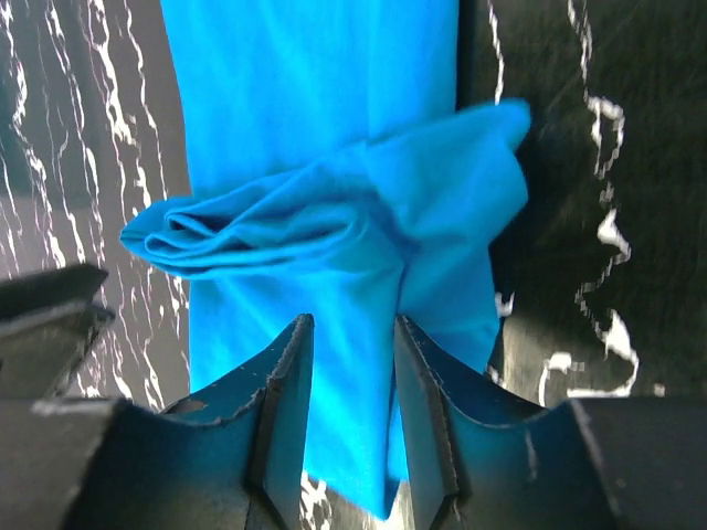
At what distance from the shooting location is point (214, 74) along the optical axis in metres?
0.209

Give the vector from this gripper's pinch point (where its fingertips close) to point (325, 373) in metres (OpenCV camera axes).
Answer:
(-0.011, 0.023, 0.026)

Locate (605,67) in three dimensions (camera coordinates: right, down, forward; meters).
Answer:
(0.070, -0.057, 0.121)

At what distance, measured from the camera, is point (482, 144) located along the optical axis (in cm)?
13.2

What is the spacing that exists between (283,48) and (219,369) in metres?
0.157

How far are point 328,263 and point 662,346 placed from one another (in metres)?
0.108

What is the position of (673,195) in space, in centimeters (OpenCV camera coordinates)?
(8.7, -2.0, 11.8)

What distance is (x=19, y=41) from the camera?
0.344 metres

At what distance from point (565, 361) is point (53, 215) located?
1.386 feet

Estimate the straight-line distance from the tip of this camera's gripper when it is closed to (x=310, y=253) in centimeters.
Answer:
3.0

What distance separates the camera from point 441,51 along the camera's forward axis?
138mm

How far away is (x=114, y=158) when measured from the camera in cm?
29.6

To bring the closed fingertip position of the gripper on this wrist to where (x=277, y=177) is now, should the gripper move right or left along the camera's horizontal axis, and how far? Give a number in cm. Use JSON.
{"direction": "left", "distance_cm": 3.1}

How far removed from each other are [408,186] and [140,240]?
13.4 cm

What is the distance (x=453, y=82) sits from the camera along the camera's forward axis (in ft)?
0.465

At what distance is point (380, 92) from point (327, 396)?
0.118 m

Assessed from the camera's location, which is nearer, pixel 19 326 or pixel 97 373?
pixel 19 326

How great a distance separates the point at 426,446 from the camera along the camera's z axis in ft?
0.272

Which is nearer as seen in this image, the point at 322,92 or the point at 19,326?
the point at 19,326

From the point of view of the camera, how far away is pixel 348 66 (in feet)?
0.543

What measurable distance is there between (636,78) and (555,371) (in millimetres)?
93

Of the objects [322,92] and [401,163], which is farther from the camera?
[322,92]

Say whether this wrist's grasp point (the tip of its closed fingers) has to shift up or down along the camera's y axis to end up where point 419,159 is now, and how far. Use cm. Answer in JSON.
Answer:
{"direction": "up", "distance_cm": 5.5}

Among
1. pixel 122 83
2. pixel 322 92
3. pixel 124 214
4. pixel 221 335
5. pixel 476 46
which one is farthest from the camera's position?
pixel 124 214

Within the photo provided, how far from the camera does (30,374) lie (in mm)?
152

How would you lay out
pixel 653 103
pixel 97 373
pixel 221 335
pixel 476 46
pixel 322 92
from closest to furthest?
pixel 653 103 < pixel 476 46 < pixel 322 92 < pixel 221 335 < pixel 97 373

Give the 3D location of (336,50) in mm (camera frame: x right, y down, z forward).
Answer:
(-8, -85, 167)
